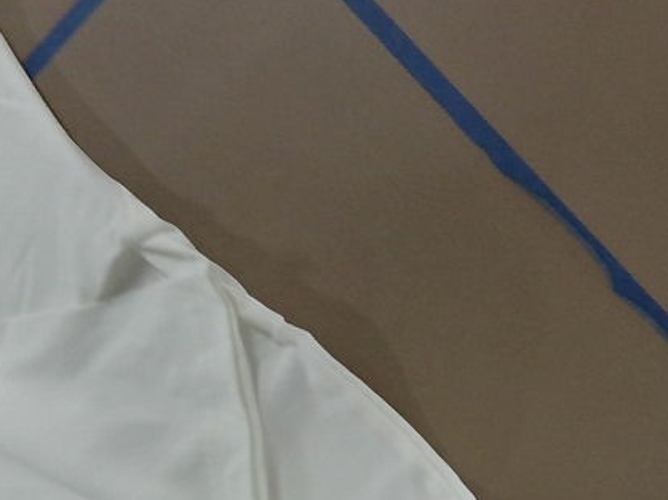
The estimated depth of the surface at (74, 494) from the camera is 0.330 metres.
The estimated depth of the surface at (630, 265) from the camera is 0.296 metres.
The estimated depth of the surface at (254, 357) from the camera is 0.316 metres.
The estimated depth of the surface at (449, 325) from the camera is 0.309 metres.
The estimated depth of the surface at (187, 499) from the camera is 0.313 metres.
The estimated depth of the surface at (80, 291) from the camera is 0.330 metres.
